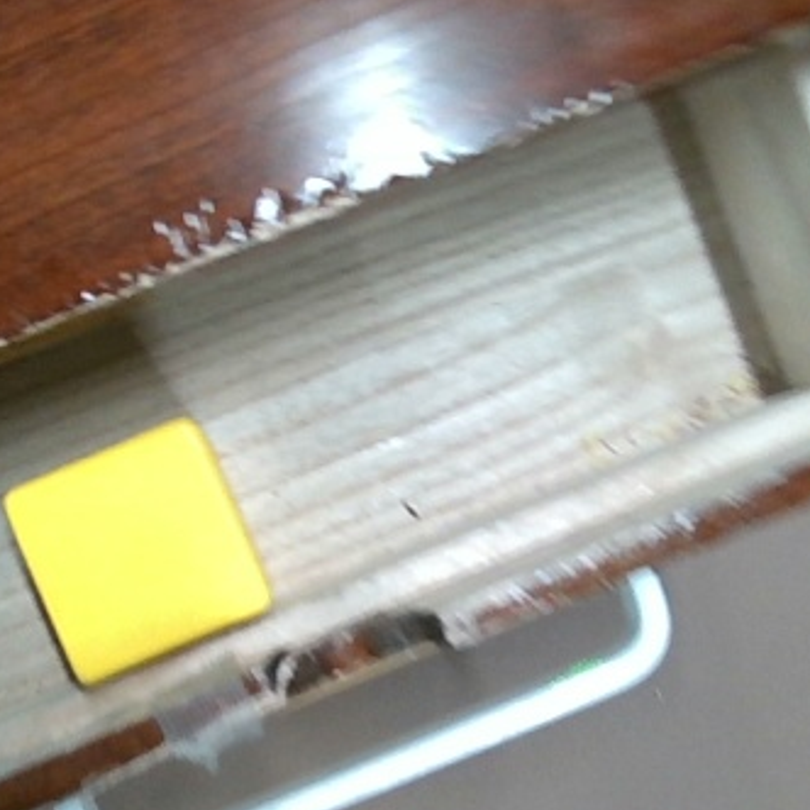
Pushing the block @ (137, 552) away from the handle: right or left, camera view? left
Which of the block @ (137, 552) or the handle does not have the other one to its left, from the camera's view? the block
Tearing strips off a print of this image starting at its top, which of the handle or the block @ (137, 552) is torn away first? the block
